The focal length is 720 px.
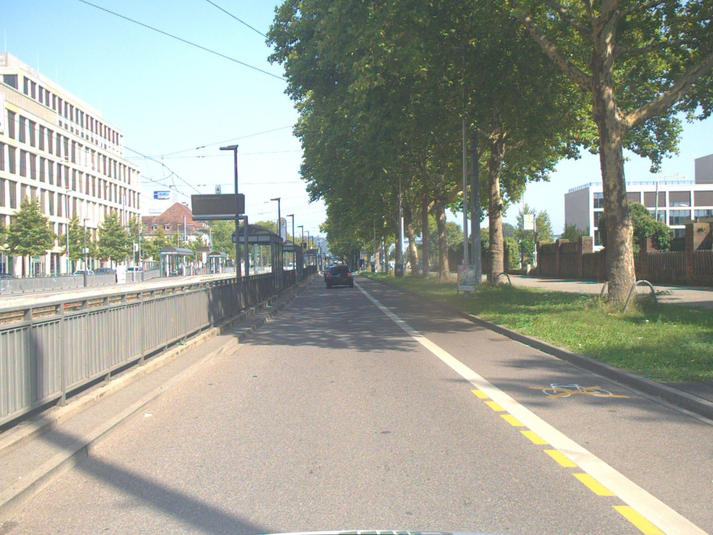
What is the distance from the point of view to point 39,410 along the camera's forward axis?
620cm

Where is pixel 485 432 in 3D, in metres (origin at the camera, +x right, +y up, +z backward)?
(1.21, -1.48, -6.78)

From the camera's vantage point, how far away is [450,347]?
13.3 m

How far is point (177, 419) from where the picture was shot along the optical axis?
23.8ft

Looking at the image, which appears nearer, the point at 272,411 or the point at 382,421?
the point at 382,421

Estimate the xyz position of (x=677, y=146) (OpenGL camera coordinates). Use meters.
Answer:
(13.82, 4.97, -30.97)

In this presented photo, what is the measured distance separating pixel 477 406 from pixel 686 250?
27.2 meters

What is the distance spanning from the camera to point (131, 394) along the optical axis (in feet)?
26.4

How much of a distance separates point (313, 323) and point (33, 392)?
1366 cm

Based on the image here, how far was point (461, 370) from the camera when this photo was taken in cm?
1042

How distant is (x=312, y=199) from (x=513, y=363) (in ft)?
111

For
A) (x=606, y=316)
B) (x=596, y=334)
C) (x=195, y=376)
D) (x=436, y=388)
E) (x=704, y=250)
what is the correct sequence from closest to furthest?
(x=436, y=388) → (x=195, y=376) → (x=596, y=334) → (x=606, y=316) → (x=704, y=250)

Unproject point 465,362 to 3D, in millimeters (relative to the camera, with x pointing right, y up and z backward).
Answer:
(1718, -1426, -11321)

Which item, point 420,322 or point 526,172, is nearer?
point 420,322

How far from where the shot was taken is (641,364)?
9.90 meters

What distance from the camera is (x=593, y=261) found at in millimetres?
43337

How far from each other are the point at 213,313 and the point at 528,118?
1280 centimetres

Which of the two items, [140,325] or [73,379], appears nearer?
[73,379]

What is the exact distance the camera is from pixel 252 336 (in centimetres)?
1659

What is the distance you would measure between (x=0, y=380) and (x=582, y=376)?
7335 millimetres

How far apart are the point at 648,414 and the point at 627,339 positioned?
500 cm

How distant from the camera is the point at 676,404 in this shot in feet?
26.3

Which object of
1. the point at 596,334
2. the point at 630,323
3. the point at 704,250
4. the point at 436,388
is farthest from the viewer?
the point at 704,250
